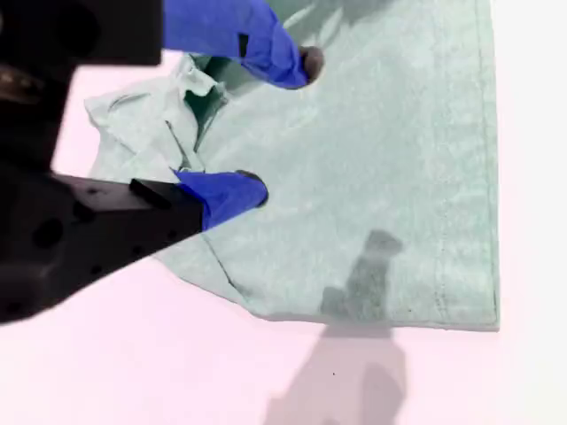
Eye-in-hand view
> Which one is closer up, the spot at x=396, y=359 or the spot at x=537, y=323?
The spot at x=537, y=323.
> Is the spot at x=507, y=367 nearer than 6 centimetres to the camera or not?
No.
> Tell me how far it is between the spot at x=499, y=352 and the spot at x=500, y=403.
Around 1.4 centimetres.
> Find the depth of the spot at x=519, y=366.
Around 10.4 centimetres.
